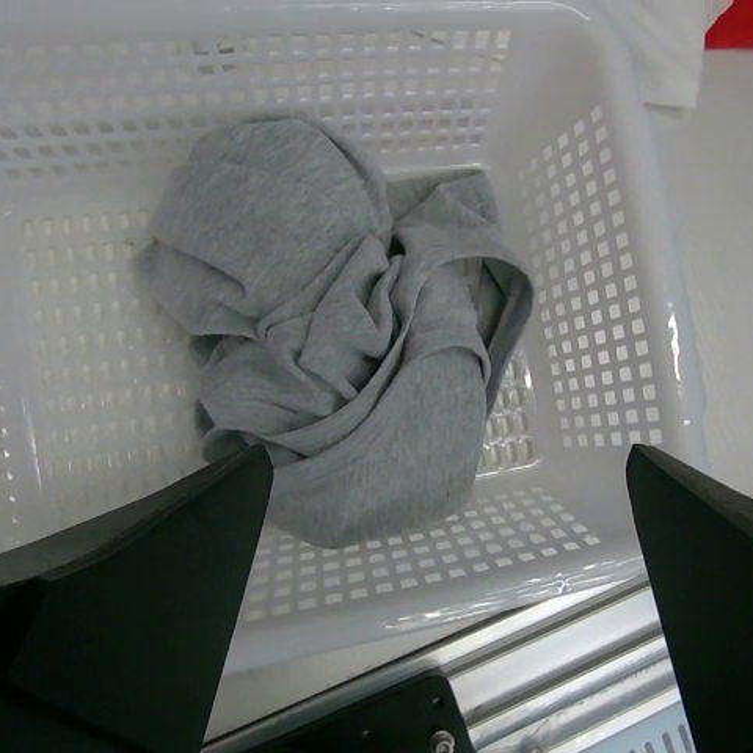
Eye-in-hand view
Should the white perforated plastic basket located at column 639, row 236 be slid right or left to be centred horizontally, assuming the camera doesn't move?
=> Left.
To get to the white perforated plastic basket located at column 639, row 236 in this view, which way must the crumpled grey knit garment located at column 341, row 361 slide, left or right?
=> Right.
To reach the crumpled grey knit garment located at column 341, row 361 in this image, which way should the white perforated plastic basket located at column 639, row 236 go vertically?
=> Down.
